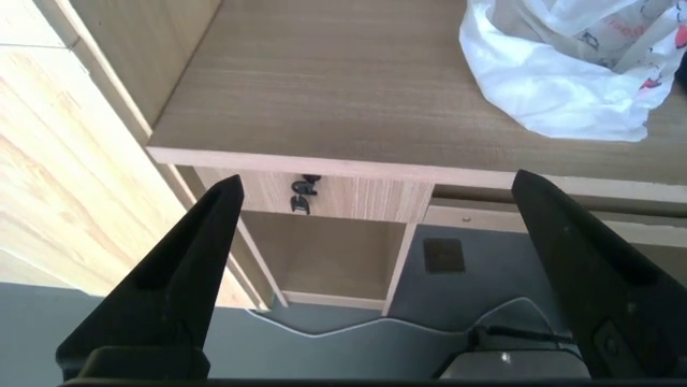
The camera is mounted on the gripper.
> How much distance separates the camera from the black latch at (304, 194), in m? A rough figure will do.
Roughly 0.42 m.
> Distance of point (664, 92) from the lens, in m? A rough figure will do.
Looks like 0.37 m.
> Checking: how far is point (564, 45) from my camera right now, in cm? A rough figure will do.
It's 47 cm away.
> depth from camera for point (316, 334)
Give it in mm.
I'd estimate 968 mm.
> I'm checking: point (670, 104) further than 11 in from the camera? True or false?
True
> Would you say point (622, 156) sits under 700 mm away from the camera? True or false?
True
